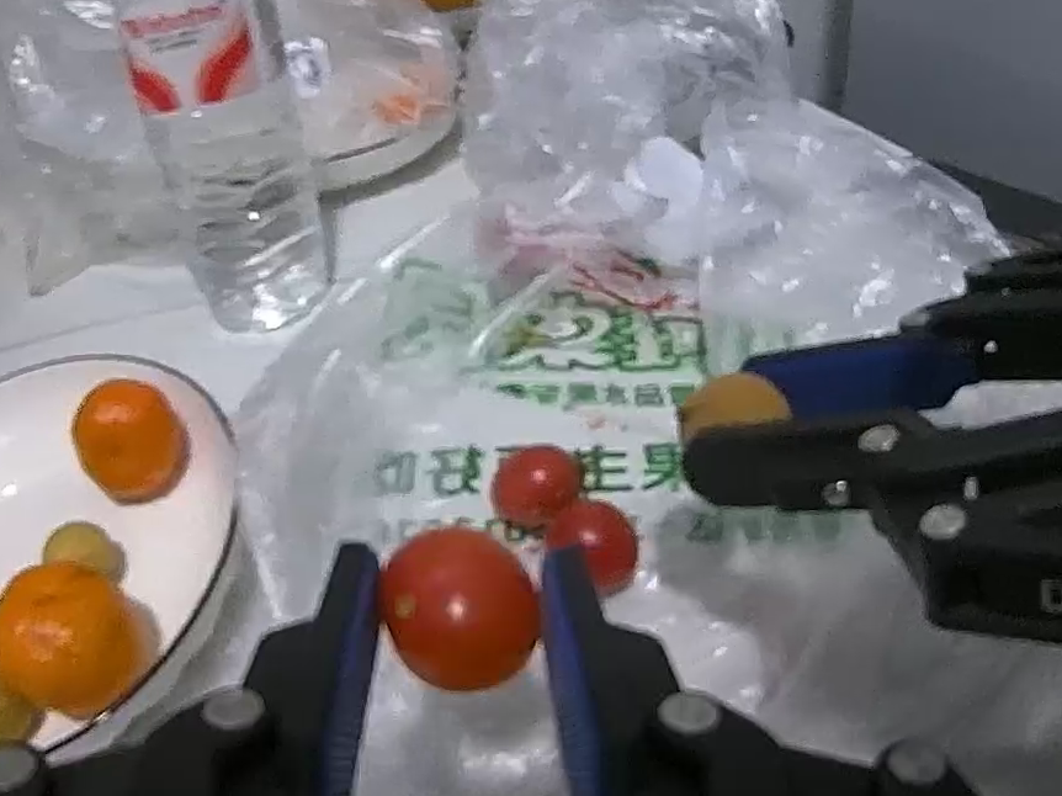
**What width must the gripper clear to close on the red tomato at [462, 611]? No need to be exact.**
About 2 cm across.

**What's the depth of the orange at [65, 640] in this frame? No need to be exact.**
It's about 17 cm away.

